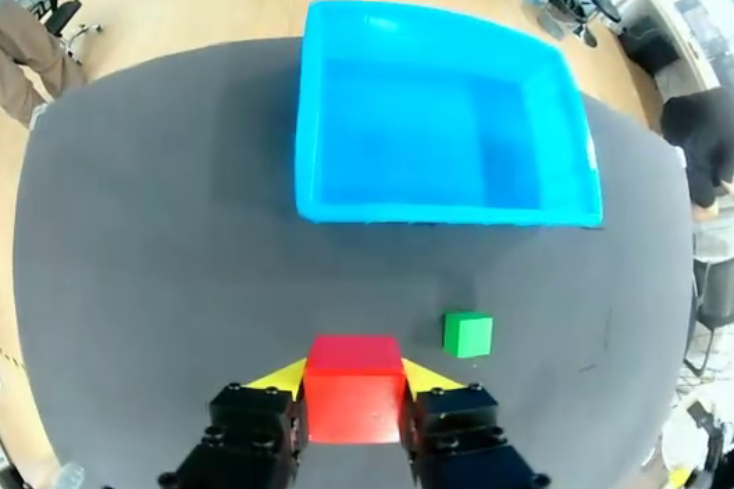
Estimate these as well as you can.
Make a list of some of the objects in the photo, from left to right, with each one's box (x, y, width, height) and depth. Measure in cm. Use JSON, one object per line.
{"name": "blue plastic bin", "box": [295, 1, 307, 225], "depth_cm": 22.4}
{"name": "green cube", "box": [443, 311, 51, 47], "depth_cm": 19.8}

